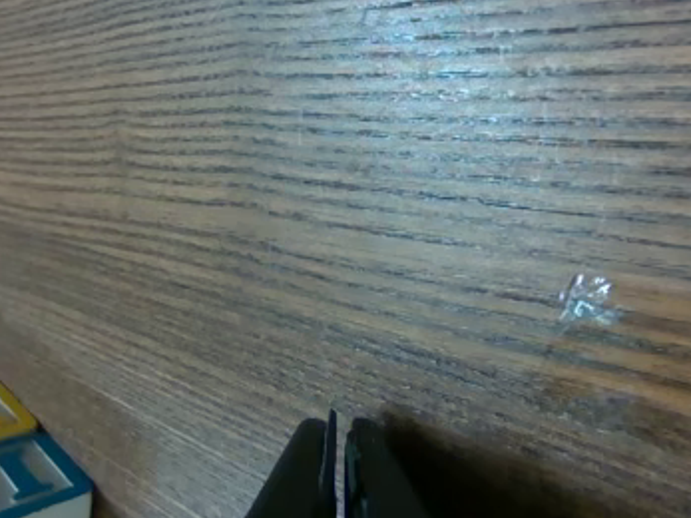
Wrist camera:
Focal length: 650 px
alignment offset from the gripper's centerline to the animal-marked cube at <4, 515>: 7.3 cm left, 4.5 cm down.
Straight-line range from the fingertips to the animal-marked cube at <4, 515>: 9.0 cm.
